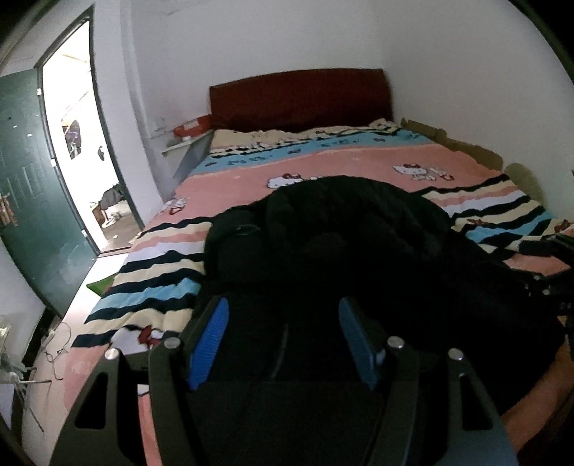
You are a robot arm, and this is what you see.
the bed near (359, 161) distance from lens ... 0.91 meters.
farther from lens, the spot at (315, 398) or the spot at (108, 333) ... The spot at (108, 333).
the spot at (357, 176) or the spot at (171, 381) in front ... The spot at (171, 381).
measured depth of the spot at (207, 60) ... 1.28 meters.
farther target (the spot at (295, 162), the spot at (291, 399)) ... The spot at (295, 162).
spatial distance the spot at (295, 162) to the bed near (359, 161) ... 0.30 meters.
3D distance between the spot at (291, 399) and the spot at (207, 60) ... 2.09 meters.
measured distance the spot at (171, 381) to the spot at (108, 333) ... 0.41 meters.
